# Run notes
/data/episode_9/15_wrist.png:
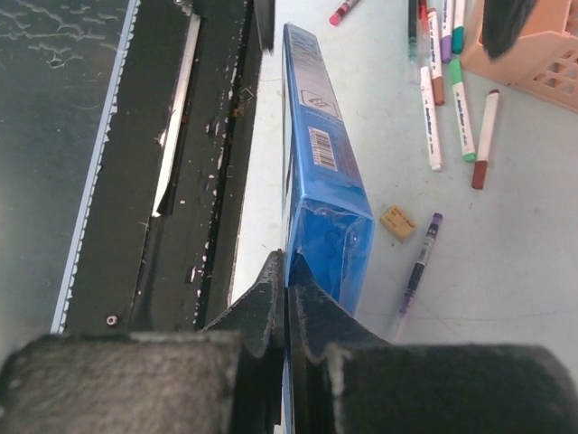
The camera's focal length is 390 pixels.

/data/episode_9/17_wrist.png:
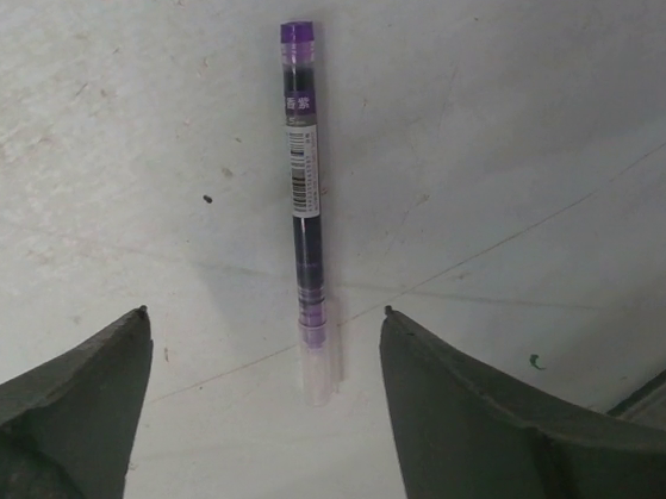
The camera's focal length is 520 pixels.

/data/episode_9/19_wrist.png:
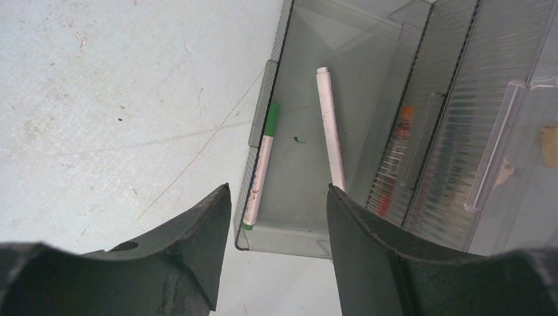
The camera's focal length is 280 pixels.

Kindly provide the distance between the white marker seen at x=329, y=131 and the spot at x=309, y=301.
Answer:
Around 192 mm.
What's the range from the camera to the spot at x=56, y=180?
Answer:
Somewhere near 243 mm.
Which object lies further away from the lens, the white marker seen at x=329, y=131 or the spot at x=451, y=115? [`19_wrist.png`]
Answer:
That would be the white marker seen at x=329, y=131.
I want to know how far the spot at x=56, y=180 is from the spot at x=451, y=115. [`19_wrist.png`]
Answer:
That's roughly 314 mm.
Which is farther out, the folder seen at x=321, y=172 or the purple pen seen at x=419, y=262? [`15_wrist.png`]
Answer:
Farther: the purple pen
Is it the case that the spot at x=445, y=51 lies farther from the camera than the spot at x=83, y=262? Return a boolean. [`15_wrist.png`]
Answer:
True
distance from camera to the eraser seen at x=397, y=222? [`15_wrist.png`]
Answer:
It's 397 mm away.
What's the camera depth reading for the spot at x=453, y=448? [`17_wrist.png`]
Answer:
The depth is 92 mm.
